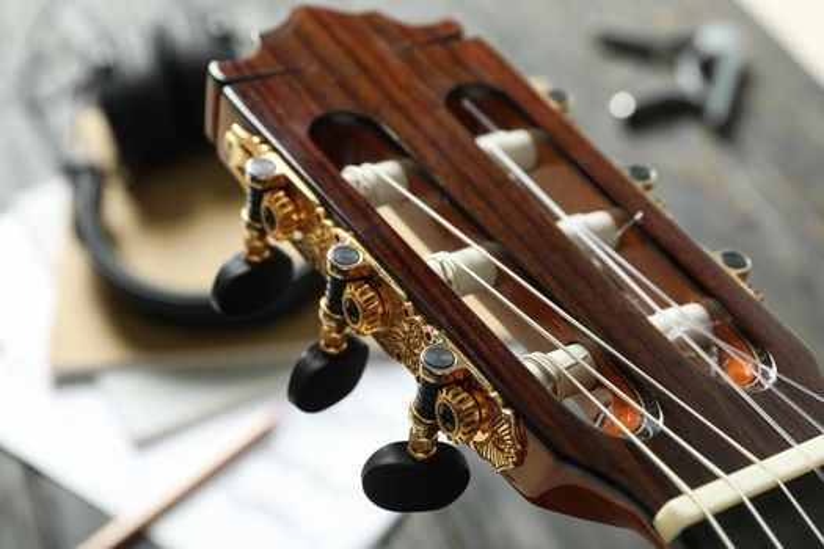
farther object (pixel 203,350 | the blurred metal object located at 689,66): blurred metal object located at 689,66
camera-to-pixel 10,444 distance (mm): 648
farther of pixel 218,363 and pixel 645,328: pixel 218,363
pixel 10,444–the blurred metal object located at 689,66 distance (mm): 408
